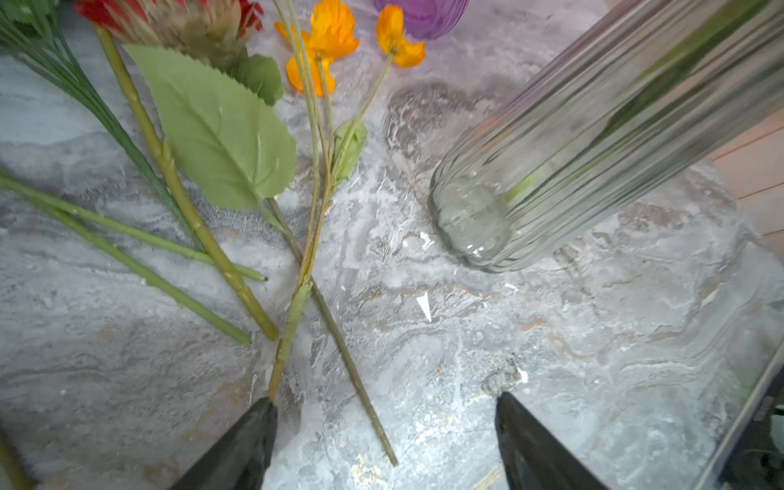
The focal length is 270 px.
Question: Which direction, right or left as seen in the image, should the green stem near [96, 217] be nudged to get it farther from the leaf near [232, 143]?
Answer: left

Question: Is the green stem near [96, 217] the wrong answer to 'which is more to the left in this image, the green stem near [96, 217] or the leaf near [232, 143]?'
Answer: no

